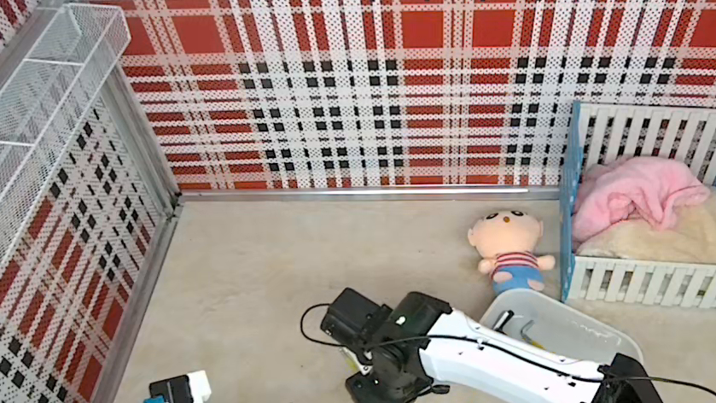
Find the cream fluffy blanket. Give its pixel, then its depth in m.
(706, 234), 1.059 m
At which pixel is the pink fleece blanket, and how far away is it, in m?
(613, 188), 1.019 m
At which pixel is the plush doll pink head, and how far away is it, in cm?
(505, 241), 106.8 cm
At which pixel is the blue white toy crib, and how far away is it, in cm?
(657, 202), 101.5 cm
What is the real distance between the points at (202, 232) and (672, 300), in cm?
86.4
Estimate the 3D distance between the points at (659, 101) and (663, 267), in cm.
32.8
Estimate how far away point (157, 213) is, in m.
1.26
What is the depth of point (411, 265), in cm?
113.0
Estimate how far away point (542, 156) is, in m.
1.25
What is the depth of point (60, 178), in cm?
94.3
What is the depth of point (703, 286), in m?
1.01
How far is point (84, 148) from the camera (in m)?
1.01
